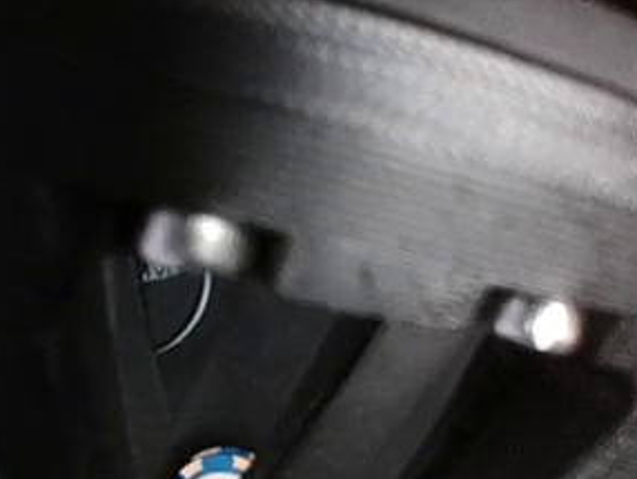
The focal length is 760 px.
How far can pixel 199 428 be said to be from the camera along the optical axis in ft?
0.85

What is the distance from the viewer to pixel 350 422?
9.0 cm

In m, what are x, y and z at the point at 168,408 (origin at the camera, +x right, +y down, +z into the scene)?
(-0.053, 0.060, 0.259)

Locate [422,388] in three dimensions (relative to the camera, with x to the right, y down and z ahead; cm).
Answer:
(1.3, 1.8, 9.2)

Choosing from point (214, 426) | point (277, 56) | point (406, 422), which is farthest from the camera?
point (214, 426)

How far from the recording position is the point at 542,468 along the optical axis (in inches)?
2.22

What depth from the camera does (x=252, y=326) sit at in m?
0.26

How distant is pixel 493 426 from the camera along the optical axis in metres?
0.06

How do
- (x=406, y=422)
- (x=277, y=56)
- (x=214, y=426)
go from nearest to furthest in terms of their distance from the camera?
(x=277, y=56)
(x=406, y=422)
(x=214, y=426)

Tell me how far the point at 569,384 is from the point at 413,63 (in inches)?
1.23

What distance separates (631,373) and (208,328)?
22.0cm

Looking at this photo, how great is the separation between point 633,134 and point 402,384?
2.13 inches

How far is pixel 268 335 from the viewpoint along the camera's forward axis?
0.26m

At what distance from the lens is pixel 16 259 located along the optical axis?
0.137 ft

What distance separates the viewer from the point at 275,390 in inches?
10.11

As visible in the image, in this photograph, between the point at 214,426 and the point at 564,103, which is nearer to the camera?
the point at 564,103

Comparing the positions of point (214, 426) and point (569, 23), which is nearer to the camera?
point (569, 23)

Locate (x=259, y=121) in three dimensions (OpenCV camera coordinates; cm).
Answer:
(-0.3, -0.6, 3.9)

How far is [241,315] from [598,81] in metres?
0.23

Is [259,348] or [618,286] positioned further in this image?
[259,348]

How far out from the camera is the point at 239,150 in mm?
40
